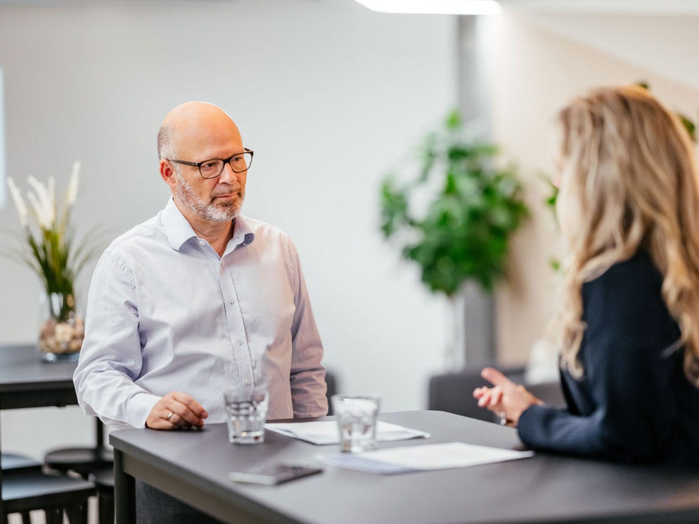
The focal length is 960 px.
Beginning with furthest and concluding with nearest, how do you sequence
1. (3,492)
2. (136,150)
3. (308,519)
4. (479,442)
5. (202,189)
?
(136,150)
(3,492)
(202,189)
(479,442)
(308,519)

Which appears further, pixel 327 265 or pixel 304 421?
pixel 327 265

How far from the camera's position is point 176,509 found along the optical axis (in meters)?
2.17

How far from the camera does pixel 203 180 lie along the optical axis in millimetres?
2425

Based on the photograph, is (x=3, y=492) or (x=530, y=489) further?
(x=3, y=492)

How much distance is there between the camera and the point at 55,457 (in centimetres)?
355

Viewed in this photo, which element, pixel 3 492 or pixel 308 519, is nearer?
pixel 308 519

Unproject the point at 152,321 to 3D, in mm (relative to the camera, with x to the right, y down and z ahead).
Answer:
(-482, 146, 2343)

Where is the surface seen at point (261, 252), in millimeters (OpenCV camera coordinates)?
(-234, -25, 2559)

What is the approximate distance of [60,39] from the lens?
5689mm

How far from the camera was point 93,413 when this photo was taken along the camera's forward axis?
7.79 ft

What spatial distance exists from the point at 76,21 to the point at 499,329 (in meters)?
3.19

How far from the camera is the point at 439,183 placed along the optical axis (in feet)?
19.2

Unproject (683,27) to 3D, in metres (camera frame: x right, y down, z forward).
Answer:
(1.78, -1.24, 5.09)

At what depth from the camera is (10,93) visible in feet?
18.4

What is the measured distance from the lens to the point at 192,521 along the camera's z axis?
7.14 feet

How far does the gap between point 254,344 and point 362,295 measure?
3.87 metres

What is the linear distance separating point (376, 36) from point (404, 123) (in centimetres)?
59

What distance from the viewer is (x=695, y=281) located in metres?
1.57

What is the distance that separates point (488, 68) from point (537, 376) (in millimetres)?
2440

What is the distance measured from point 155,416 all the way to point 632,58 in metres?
4.15

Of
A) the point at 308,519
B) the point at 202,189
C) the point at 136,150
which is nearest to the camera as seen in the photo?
the point at 308,519

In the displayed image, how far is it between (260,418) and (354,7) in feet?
15.9
